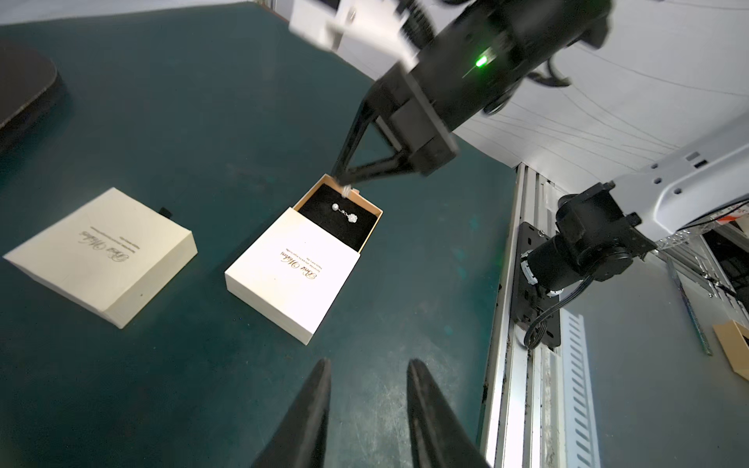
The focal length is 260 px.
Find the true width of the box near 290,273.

3.5 inches, roughly.

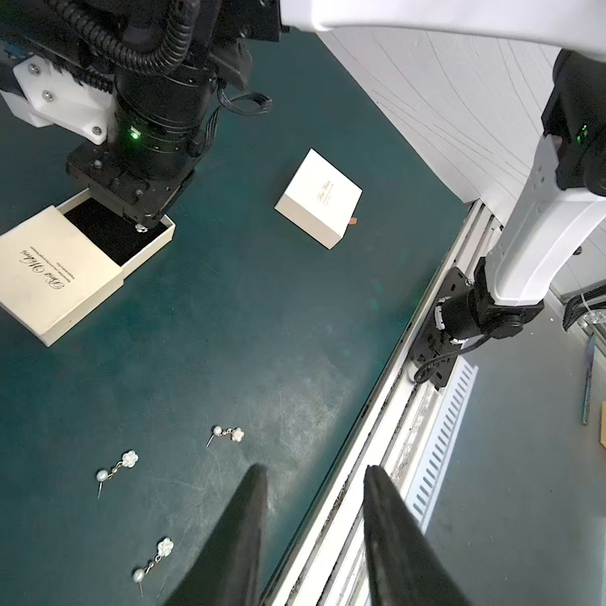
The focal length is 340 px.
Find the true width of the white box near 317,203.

3.5 inches, roughly.

